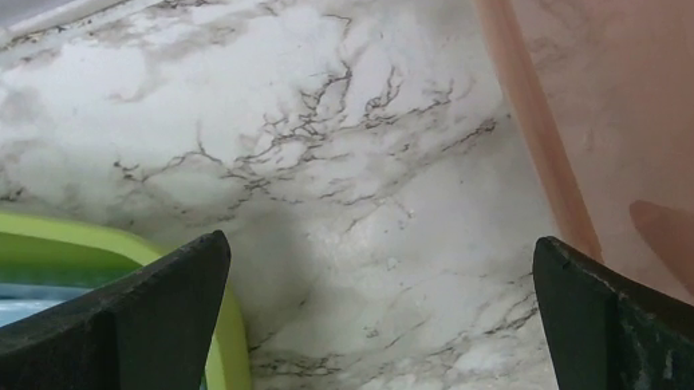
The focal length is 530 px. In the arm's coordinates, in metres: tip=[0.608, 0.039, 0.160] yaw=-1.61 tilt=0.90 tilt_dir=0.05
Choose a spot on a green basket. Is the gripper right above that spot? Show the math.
Green basket: at (11, 244)
Where the gripper would land: (419, 223)
Offset right in the image ~ -0.172 m
Offset up in the image ~ -0.004 m
Image right, in the arm's axes = (cos(yaw), sin(yaw)) = (cos(-1.61), sin(-1.61)) = (-0.039, -0.999)
Image up, in the arm's axes = (-sin(yaw), cos(yaw)) = (0.999, -0.039)
Move = offset right * image right + offset up * image up = -0.172 * (-0.039, -0.999) + (-0.004) * (0.999, -0.039) = (0.003, 0.172) m
New position = tip + move = (0.608, 0.039) + (0.003, 0.172) = (0.611, 0.211) m
Distance to move = sqrt(0.003**2 + 0.172**2) = 0.172 m
Lined up (within 0.02 m)? 0.172 >= 0.02, so no
